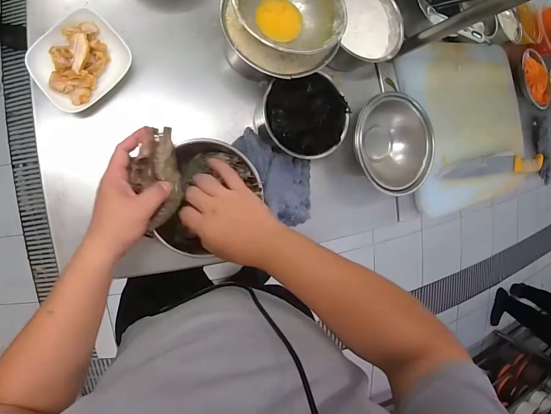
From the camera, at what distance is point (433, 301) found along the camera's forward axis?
2.003 m

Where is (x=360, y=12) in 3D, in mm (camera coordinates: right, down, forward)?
(175, -344, 587)

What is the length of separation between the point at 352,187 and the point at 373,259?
1.089 meters

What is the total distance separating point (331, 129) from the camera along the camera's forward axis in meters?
0.540

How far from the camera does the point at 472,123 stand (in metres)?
0.687

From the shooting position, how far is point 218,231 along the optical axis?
45.1 centimetres

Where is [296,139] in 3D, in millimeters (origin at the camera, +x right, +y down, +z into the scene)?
(33, -100, 537)

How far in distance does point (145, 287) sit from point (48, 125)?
41.2cm

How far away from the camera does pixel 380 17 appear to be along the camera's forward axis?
22.60 inches

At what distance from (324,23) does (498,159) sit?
56.0 cm

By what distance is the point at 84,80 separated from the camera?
476 mm

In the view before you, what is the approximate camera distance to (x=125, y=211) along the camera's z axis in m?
0.386

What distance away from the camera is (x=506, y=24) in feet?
2.166

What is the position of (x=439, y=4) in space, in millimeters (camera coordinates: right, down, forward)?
(367, -393, 609)

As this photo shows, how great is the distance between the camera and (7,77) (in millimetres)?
1138

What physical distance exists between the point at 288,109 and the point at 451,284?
1880mm
